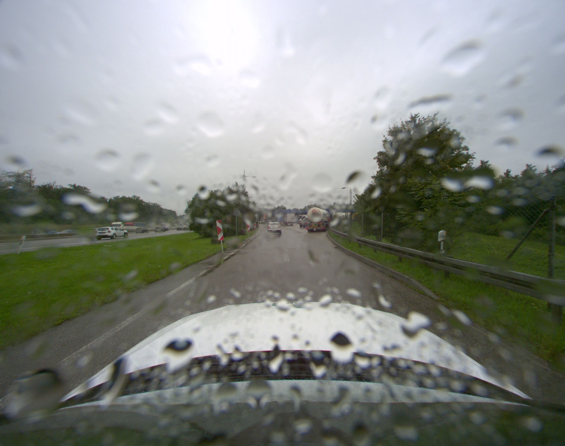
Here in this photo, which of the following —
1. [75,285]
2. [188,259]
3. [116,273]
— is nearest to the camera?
[75,285]

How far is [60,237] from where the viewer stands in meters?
36.3

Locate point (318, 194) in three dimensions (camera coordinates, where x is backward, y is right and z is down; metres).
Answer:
(-28.04, 4.25, -3.55)

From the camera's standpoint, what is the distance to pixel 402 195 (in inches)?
565

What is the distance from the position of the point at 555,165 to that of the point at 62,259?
98.4 m

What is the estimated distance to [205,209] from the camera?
21896 mm

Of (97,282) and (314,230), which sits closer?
(97,282)

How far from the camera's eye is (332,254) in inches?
389

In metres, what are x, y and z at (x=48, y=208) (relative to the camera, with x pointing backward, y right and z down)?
(-76.90, -86.40, -4.79)

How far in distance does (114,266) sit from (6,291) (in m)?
2.38

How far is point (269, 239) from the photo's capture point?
25.1 m

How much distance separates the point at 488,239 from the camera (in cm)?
4092

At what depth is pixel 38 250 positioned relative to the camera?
12293 mm

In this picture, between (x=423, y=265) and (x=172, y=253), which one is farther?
(x=172, y=253)

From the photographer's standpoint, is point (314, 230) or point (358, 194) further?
point (358, 194)

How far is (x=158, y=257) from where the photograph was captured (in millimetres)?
8511

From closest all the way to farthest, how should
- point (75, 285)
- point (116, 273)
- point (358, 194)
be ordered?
point (75, 285)
point (116, 273)
point (358, 194)

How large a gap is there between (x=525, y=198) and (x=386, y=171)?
7211 centimetres

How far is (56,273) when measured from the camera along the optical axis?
6.10 m

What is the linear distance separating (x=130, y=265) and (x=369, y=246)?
8.73 metres

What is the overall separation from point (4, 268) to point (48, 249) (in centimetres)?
575

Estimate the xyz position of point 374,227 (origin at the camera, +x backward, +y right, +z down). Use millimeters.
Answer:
(-29089, 12080, 820)

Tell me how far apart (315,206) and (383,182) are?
42.7 ft
